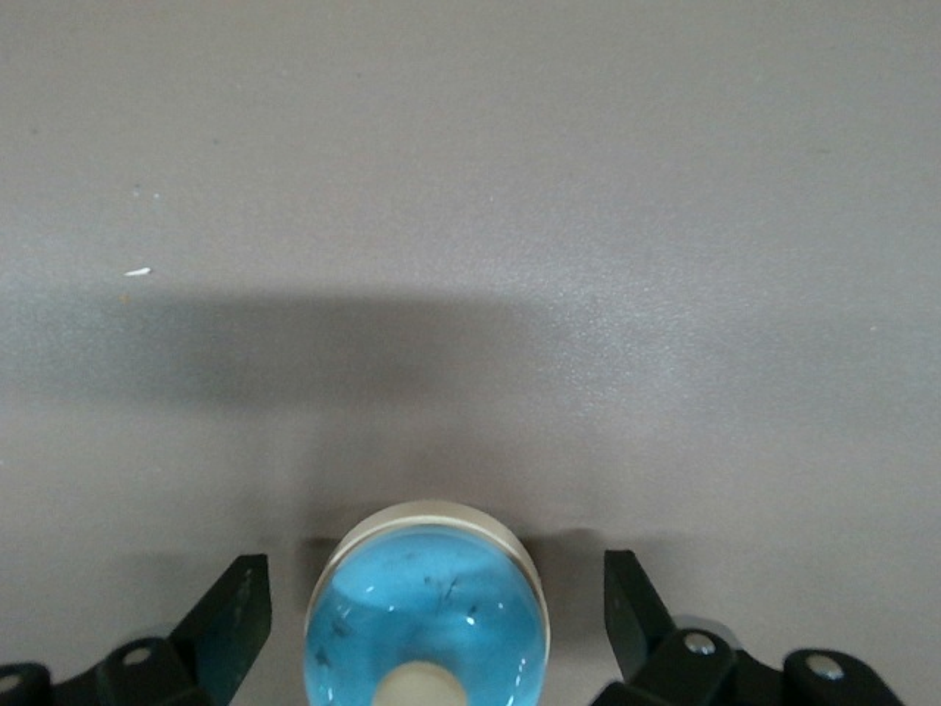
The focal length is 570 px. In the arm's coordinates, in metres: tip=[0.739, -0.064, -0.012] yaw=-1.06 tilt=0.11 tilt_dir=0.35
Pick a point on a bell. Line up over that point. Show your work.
Bell: pixel (424, 612)
Going straight down, the gripper lands at: (436, 562)
Error right in the picture ≈ -0.001 m
Error up in the picture ≈ 0.004 m
Picture right, in the arm's axes = (cos(yaw), sin(yaw)) = (cos(-1.06), sin(-1.06)) = (0.489, -0.872)
Picture up, in the arm's axes = (-sin(yaw), cos(yaw)) = (0.872, 0.489)
Move = error right × picture right + error up × picture up = -0.001 × (0.489, -0.872) + 0.004 × (0.872, 0.489) = (0.003, 0.003) m
Target = tip + move = (0.739, -0.064) + (0.003, 0.003) = (0.742, -0.061) m
Length of the move = √(0.003² + 0.003²) = 0.004 m
Already lined up (within 0.02 m)? 0.004 < 0.02, so yes
